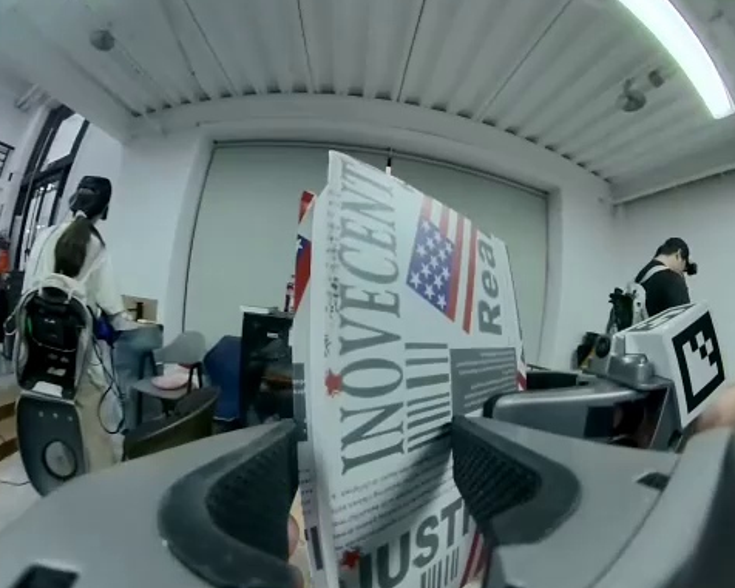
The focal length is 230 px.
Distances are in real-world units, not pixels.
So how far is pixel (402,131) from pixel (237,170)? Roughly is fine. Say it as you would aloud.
one hundred forty-seven centimetres
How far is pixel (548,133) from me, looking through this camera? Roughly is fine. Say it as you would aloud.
one hundred fifty-eight centimetres
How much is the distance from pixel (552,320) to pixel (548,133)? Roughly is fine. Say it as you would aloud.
one hundred seventy-two centimetres
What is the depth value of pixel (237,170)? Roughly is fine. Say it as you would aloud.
one hundred eighty-six centimetres
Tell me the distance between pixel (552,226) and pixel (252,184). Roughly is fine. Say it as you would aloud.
two hundred eighty-three centimetres
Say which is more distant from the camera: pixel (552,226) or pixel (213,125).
pixel (552,226)
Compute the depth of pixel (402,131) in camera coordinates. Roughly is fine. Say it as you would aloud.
one hundred sixty-nine centimetres
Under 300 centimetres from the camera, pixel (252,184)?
yes
